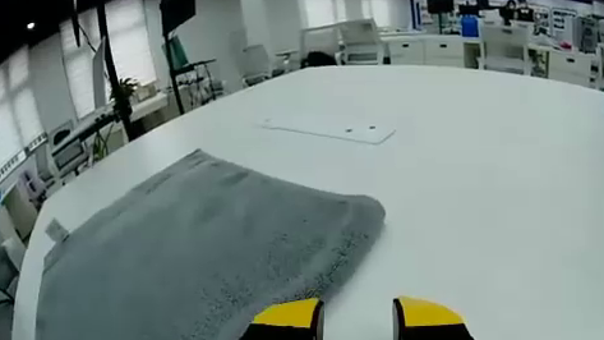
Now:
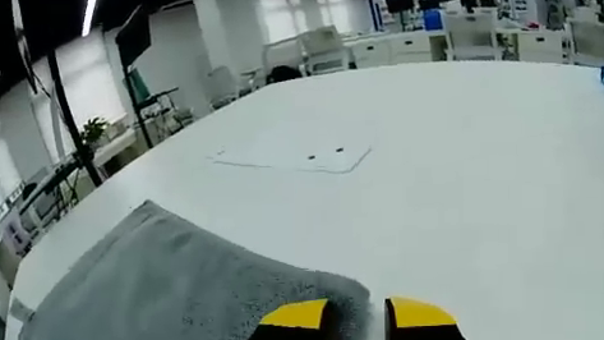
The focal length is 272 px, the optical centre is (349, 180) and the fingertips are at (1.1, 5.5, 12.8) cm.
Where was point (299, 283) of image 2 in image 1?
[339, 220]
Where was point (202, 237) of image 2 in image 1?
[258, 175]
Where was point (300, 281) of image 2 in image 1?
[341, 217]
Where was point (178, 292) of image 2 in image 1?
[236, 212]
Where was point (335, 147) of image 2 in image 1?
[368, 125]
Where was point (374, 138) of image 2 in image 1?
[402, 123]
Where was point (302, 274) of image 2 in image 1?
[344, 206]
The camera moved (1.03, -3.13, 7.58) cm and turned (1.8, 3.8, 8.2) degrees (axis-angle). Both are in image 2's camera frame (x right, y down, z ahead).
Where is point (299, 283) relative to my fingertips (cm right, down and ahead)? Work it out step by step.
Same point in image 1: (339, 220)
Lens distortion: too large to triangulate
Estimated depth: about 14.9 cm
Right of the camera: about -2.9 cm
Down from the camera: about 6.0 cm
Offset = (right, down, depth) - fingertips = (-2.9, 6.0, 14.9) - (1.1, 5.5, 12.8) = (-4.0, 0.5, 2.1) cm
Between the fingers? no
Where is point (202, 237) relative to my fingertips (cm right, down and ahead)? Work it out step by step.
Same point in image 1: (258, 175)
Lens distortion: too large to triangulate
Estimated depth: about 22.3 cm
Right of the camera: about -13.8 cm
Down from the camera: about 5.3 cm
Offset = (right, down, depth) - fingertips = (-13.8, 5.3, 22.3) - (1.1, 5.5, 12.8) = (-14.9, -0.2, 9.5) cm
Between the fingers? no
